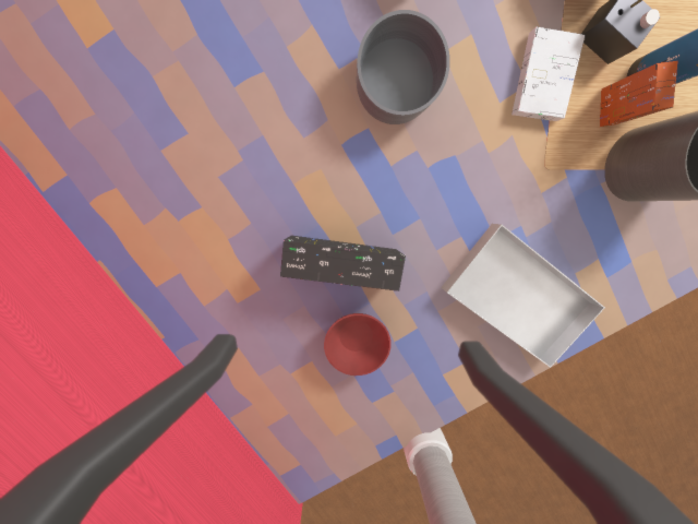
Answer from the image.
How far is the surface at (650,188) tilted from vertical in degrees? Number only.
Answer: 1
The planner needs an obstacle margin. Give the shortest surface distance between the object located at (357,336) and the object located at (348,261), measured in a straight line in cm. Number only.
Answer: 5
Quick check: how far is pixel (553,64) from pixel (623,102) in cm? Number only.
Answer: 12
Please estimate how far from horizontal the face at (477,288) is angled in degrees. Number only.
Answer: 0
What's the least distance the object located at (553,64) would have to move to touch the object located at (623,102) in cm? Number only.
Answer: 6
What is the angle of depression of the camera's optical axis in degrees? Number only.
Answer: 79
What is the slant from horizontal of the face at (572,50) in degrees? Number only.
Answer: 0
